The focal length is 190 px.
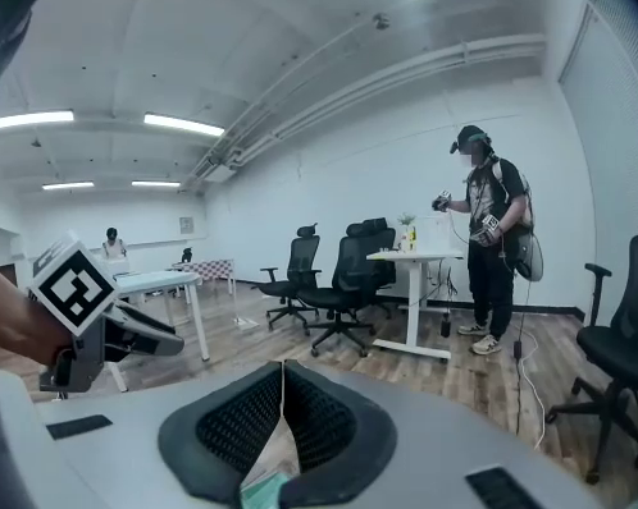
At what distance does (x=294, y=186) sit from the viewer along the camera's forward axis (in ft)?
11.047

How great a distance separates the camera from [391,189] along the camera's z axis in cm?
243.3

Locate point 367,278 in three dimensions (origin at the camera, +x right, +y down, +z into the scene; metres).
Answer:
(0.374, 0.180, 1.495)

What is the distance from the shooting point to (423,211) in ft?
7.334

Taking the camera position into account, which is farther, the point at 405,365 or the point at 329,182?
the point at 329,182

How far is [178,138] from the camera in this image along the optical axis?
277.6cm

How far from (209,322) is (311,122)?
3185 mm

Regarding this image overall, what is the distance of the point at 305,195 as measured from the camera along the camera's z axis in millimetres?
3231

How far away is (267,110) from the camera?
2.767m

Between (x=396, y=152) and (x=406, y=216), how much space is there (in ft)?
3.300

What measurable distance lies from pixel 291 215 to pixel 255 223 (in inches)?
43.34

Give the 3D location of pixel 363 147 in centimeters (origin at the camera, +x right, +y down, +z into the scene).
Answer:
(65.5, -150.3, 258.1)

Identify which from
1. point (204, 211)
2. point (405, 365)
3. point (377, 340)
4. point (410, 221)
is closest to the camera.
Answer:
point (405, 365)

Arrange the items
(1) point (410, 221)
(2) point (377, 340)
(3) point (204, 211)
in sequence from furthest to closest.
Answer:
(3) point (204, 211), (1) point (410, 221), (2) point (377, 340)

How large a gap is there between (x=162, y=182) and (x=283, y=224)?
3.255 metres

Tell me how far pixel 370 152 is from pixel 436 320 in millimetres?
2225

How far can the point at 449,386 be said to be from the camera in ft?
3.062

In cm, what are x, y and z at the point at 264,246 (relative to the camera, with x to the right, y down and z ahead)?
(-114.9, -18.5, 397.9)

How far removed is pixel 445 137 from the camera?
196.7 centimetres

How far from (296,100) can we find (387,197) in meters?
2.301

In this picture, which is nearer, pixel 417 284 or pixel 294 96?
pixel 417 284

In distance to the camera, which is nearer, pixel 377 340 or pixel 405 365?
pixel 405 365

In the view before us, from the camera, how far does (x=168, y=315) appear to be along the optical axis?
197.5cm
